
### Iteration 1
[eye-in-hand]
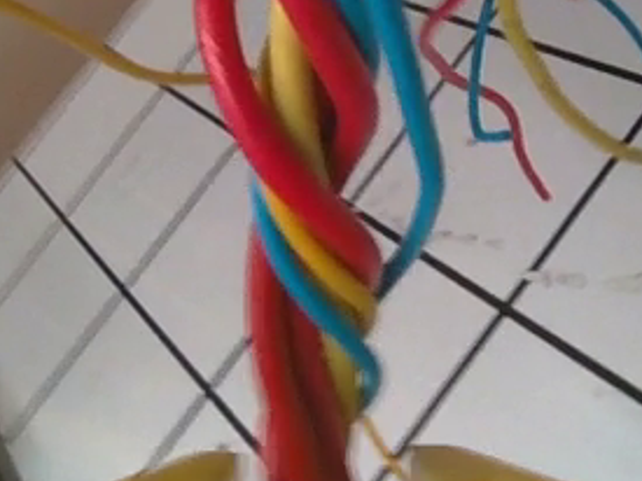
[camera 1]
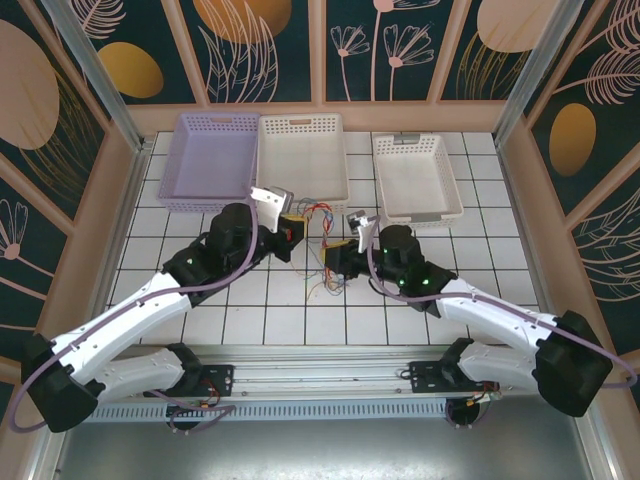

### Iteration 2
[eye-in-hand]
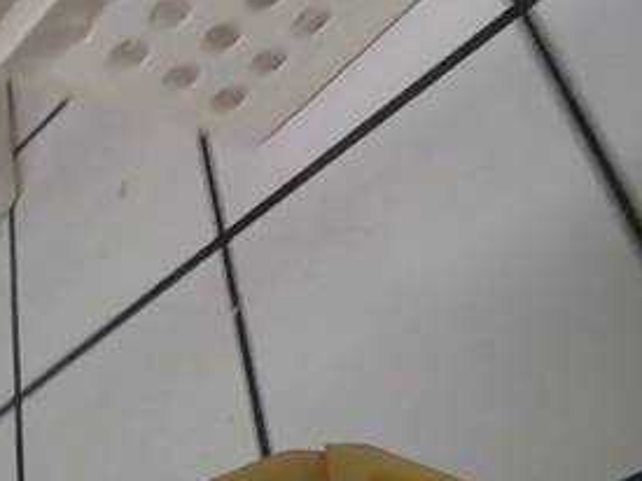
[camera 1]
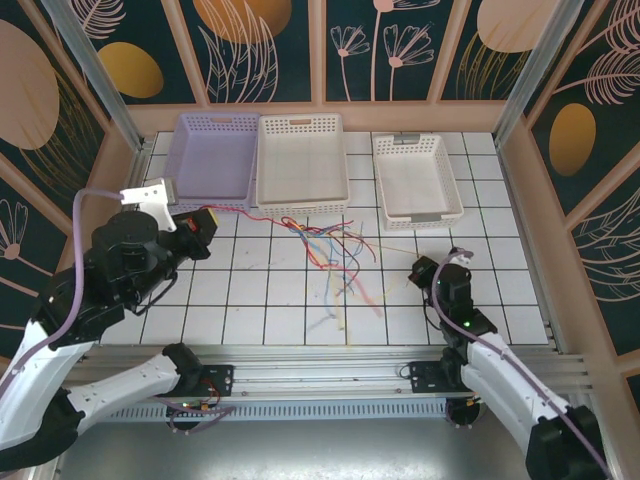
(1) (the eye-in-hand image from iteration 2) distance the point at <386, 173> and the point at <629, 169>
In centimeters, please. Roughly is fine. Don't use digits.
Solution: Six centimetres
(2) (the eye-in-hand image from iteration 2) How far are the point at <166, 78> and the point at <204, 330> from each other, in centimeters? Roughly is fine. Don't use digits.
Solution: Seven centimetres
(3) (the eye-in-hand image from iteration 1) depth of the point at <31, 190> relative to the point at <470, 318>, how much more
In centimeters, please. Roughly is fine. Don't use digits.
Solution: Twenty-six centimetres
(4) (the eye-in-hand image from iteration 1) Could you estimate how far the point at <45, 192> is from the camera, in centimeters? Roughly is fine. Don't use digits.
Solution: Fifty-nine centimetres
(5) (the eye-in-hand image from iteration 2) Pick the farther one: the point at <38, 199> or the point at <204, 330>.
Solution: The point at <38, 199>
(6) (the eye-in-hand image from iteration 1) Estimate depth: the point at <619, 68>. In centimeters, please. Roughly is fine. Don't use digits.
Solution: Thirty-five centimetres
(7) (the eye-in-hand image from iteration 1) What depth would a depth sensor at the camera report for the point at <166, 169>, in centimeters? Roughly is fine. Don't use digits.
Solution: Fifty-one centimetres
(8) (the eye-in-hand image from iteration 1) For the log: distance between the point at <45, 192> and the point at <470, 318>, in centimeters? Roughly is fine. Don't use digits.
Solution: Thirty-four centimetres
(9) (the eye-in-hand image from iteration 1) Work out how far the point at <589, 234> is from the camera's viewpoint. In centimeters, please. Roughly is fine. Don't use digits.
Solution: Thirty-three centimetres
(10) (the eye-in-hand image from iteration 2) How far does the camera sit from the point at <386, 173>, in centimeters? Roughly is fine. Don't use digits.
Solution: Twenty-two centimetres
